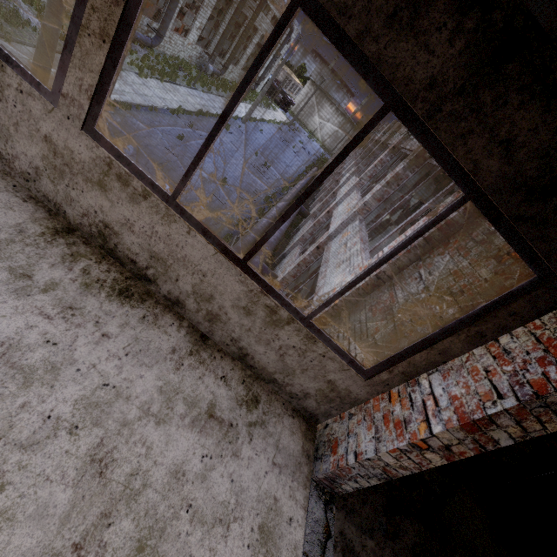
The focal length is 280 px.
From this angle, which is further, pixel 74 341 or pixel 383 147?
pixel 383 147

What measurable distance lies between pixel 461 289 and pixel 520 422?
1.27 m

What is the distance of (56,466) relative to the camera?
1468 millimetres

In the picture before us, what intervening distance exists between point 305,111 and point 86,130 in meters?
75.8

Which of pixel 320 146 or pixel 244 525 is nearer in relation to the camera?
pixel 244 525

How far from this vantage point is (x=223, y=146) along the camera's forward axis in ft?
67.4

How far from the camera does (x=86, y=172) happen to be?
7.07 feet

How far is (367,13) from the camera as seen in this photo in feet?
4.55

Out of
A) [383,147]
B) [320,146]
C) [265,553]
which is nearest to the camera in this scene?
[265,553]

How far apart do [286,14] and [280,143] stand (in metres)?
37.8

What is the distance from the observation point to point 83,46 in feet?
5.75

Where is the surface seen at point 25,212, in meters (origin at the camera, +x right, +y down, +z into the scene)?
(-2.01, -0.52, 2.22)

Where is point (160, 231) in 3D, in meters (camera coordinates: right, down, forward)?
(-0.95, -0.38, 2.25)

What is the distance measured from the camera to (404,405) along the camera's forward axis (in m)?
2.23

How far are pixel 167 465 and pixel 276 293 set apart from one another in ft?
4.53

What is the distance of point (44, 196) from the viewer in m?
2.35

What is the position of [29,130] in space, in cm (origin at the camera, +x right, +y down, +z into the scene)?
(-188, -112, 210)

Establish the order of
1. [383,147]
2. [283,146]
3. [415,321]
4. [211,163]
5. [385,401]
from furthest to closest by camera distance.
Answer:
[283,146] → [211,163] → [383,147] → [415,321] → [385,401]

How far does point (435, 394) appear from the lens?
2.08m

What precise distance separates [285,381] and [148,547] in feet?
4.92

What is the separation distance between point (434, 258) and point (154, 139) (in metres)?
15.3

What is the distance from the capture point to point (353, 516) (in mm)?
2492

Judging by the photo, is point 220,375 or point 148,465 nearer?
point 148,465
